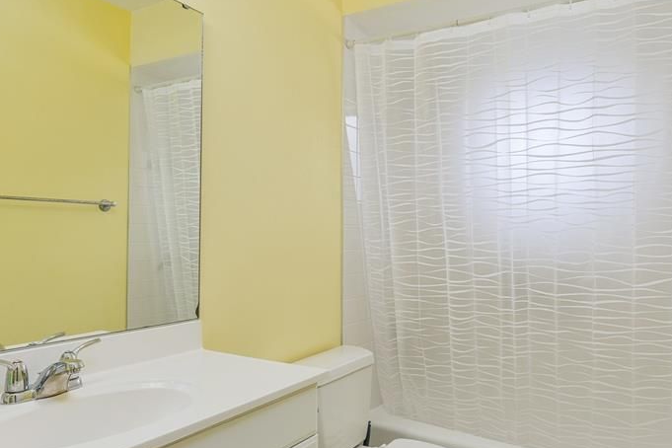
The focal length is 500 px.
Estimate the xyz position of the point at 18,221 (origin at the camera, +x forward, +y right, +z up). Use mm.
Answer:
(1194, -709, 4)

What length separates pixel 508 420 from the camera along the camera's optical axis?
1901 millimetres

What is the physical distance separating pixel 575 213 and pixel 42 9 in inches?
66.6

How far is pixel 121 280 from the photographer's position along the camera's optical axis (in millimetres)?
1387

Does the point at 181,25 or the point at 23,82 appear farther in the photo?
the point at 181,25

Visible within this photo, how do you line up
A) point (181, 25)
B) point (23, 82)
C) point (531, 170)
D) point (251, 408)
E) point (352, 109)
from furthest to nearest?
point (352, 109)
point (531, 170)
point (181, 25)
point (23, 82)
point (251, 408)

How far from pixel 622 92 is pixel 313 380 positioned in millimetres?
1404

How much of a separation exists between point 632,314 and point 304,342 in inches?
47.5

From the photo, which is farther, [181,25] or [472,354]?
[472,354]

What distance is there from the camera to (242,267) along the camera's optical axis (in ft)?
5.66

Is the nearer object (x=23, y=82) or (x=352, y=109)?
(x=23, y=82)

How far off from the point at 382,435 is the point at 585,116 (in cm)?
152

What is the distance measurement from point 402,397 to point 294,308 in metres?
0.67

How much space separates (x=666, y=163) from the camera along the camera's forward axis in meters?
1.59

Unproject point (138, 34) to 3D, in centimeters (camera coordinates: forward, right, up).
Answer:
(144, -53, 52)

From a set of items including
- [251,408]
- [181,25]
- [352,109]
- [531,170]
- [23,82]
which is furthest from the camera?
[352,109]

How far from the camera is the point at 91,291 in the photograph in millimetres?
1323

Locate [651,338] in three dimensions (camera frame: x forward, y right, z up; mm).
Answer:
(1619, 1084, -395)

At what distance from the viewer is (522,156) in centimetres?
184

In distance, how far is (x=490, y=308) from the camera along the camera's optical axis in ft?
6.29

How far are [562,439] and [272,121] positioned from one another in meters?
1.60

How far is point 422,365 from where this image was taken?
2.10 m

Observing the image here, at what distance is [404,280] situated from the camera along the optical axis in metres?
2.12
